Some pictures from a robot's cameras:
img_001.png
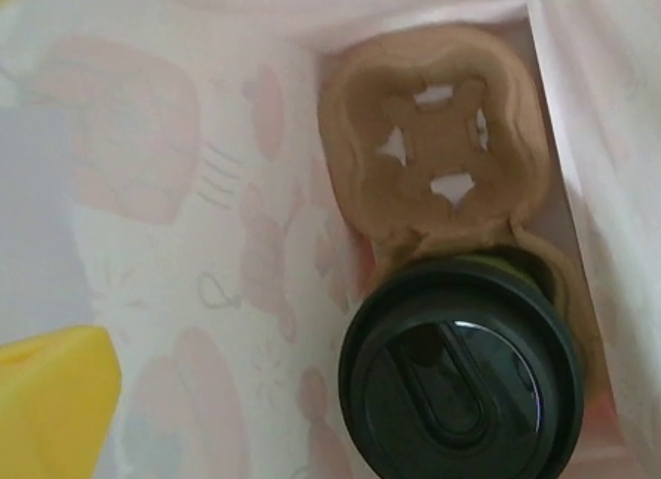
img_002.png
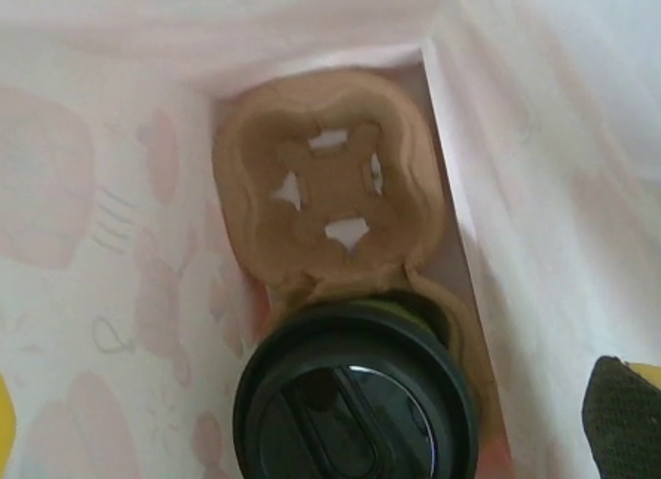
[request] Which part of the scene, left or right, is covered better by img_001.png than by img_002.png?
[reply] Left.
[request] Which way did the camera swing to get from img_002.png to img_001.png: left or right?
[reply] Left.
